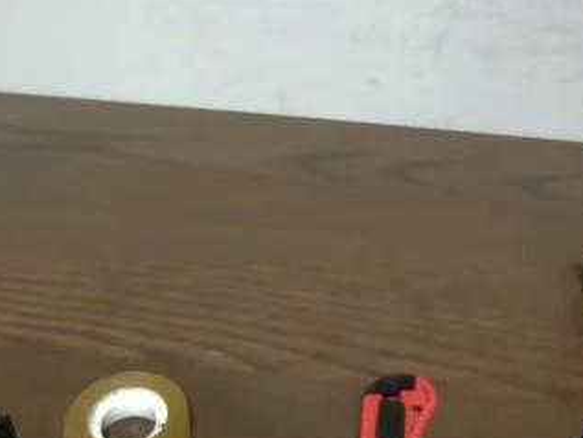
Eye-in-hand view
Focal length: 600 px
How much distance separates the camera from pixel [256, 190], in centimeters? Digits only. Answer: 49
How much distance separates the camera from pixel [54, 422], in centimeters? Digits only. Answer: 29
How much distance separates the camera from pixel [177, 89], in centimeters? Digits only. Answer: 62
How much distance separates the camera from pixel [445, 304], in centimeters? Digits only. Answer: 38
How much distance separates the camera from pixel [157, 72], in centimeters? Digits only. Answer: 61
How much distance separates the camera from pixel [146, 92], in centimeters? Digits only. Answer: 63
